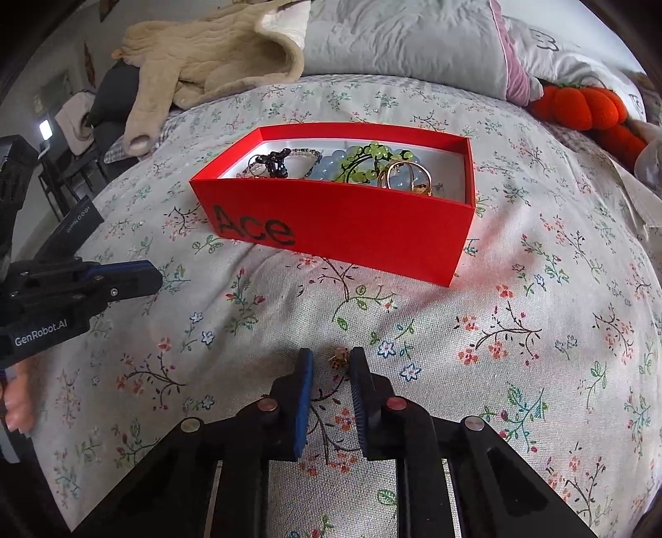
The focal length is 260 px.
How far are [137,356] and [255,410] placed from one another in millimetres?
121

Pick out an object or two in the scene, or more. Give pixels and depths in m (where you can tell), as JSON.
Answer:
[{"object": "pale blue bead bracelet", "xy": [331, 159]}, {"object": "small gold earring", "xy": [341, 354], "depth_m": 0.120}, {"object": "grey pillow", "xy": [393, 37]}, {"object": "green bead bracelet", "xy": [368, 155]}]

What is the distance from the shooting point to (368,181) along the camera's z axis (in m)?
0.128

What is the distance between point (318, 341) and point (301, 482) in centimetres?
6.8

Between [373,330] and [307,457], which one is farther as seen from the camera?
[373,330]

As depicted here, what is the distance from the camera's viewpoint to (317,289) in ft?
0.460

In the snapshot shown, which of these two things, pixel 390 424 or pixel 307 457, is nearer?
pixel 390 424

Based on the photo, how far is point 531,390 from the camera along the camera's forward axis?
0.310ft

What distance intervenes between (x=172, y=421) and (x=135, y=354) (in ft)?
0.194

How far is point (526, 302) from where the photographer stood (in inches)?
4.75

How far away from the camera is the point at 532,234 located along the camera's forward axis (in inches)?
6.11

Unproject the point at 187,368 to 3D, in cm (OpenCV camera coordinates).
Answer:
(-8.5, 4.5, 12.8)

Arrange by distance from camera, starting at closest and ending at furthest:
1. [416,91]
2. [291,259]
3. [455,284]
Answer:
[455,284]
[291,259]
[416,91]

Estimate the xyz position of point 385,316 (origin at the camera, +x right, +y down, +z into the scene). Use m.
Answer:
(0.027, 0.013, 0.127)

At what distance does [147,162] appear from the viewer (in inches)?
14.45

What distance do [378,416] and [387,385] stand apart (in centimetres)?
1.6

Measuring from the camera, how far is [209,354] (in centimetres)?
13.1

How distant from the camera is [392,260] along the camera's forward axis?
13.6cm
